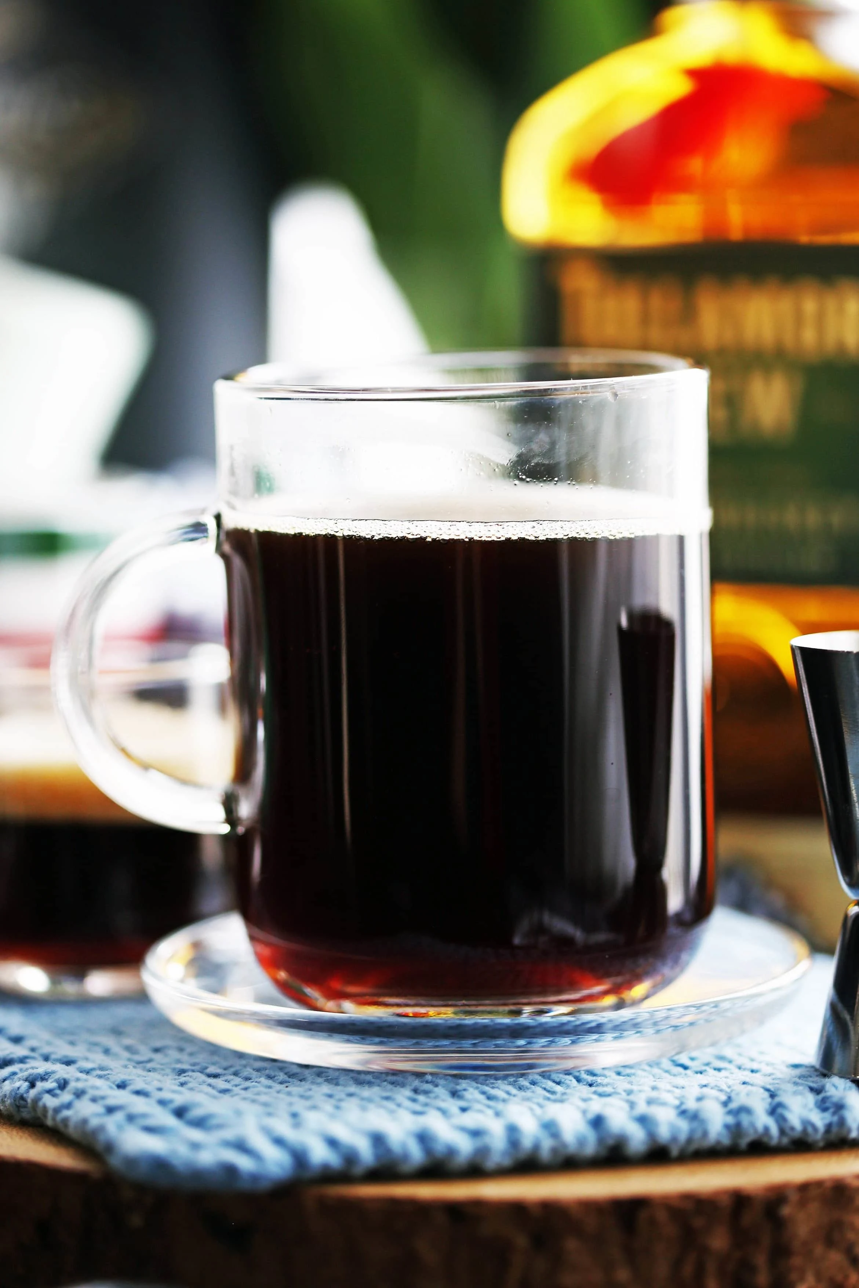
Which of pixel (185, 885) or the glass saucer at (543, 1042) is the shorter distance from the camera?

the glass saucer at (543, 1042)

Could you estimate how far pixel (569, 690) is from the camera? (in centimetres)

~39.4cm

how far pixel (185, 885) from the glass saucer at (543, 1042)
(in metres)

~0.115m

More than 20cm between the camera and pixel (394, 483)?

yes

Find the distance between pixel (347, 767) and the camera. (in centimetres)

~39.8cm

